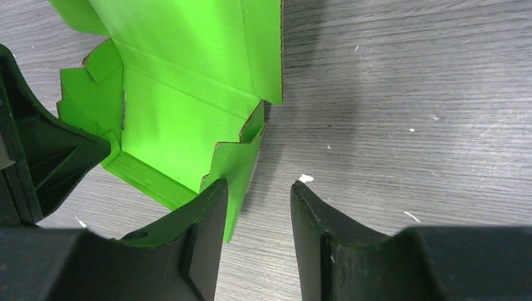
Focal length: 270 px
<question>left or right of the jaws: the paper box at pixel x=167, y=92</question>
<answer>Left</answer>
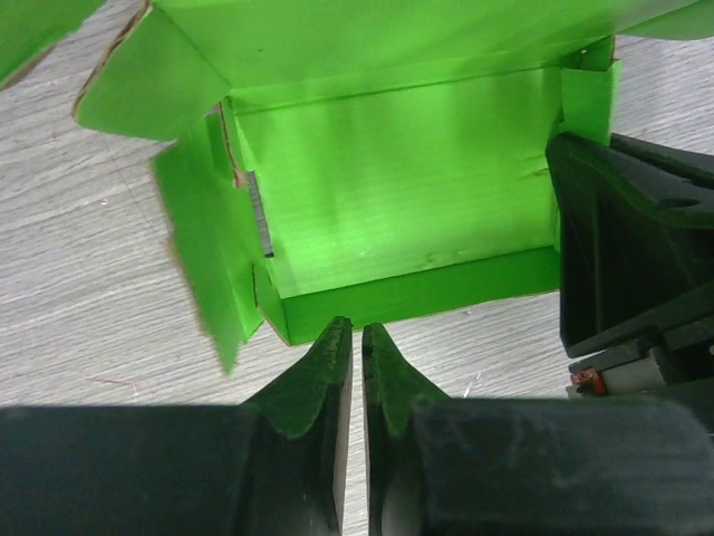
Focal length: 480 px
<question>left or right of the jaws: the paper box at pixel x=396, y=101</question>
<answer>Right</answer>
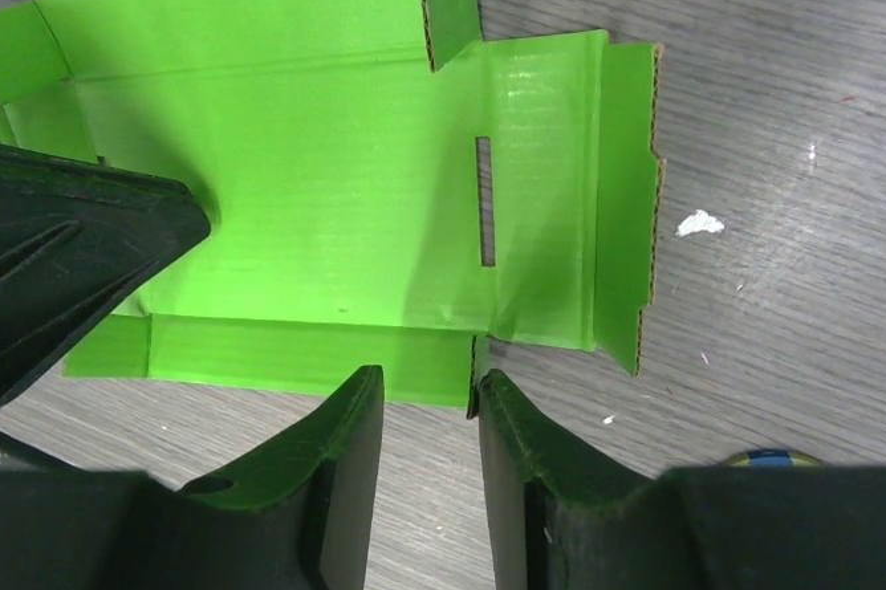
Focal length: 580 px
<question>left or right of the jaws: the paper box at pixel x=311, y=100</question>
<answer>Left</answer>
